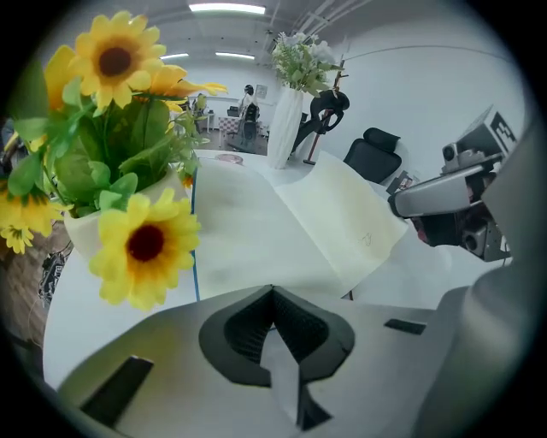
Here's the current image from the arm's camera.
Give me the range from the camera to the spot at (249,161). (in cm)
Approximately 35.6 centimetres
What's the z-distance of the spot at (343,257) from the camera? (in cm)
Approximately 16.2 centimetres
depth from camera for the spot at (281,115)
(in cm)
Approximately 26.0 centimetres
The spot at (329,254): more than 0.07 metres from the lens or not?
Yes
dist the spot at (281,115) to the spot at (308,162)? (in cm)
Approximately 91.1 centimetres
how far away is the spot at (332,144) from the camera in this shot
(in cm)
Approximately 154.3 centimetres
